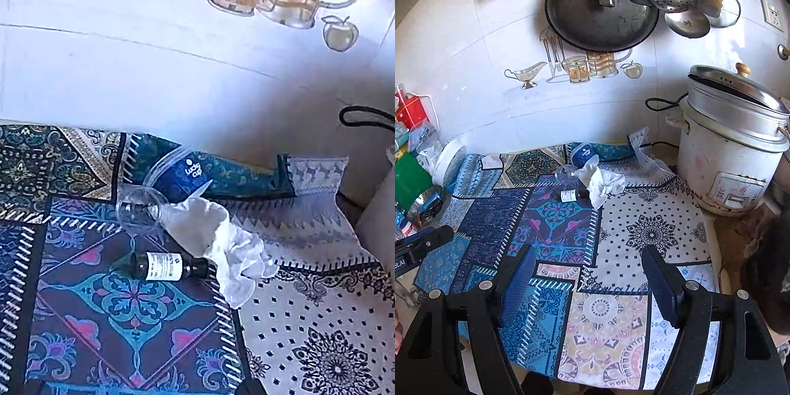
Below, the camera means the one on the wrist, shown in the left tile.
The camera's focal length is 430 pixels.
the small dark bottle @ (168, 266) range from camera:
15.5 inches.
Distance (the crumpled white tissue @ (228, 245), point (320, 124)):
8.6 inches.
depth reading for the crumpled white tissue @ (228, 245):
17.6 inches.
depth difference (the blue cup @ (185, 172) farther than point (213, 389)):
5.5 inches.
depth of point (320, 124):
21.3 inches.
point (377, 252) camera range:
18.8 inches.
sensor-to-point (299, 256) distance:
20.2 inches.
